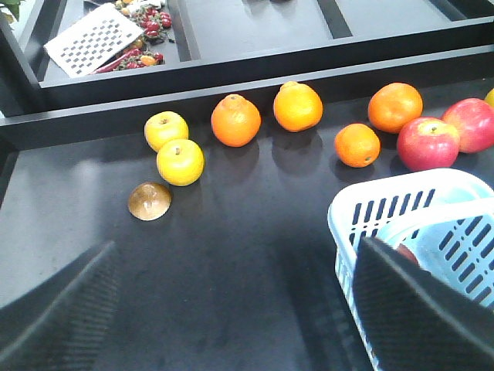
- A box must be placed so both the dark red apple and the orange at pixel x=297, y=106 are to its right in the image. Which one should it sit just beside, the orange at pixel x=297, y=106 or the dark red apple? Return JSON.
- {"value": "the orange"}
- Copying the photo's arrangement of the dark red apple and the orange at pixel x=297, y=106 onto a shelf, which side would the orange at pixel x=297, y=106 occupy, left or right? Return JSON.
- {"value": "left"}
